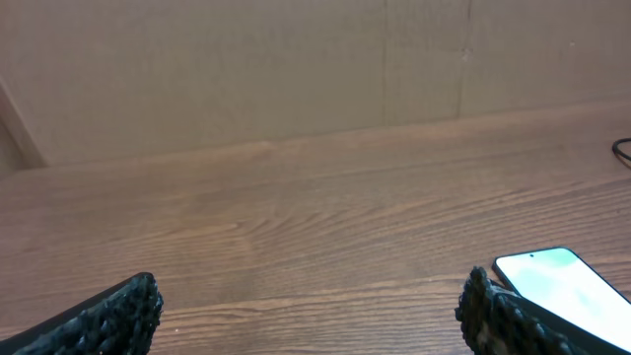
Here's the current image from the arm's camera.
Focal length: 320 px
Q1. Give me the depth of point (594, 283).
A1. 0.265 m

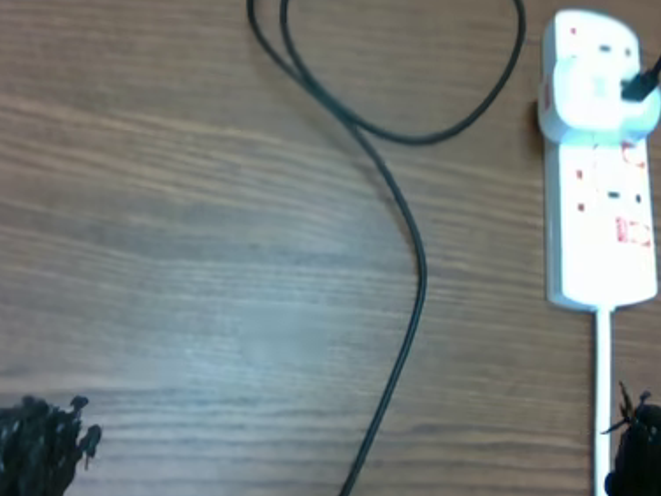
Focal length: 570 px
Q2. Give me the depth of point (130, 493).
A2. 0.315 m

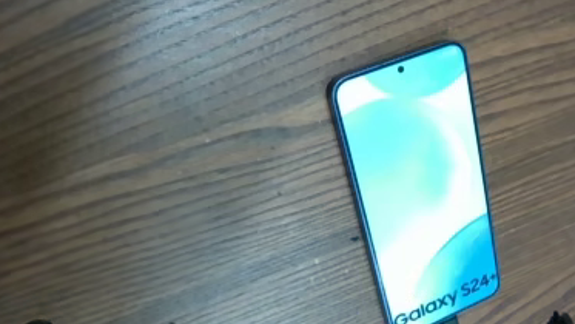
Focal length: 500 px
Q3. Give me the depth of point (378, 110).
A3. 0.246 m

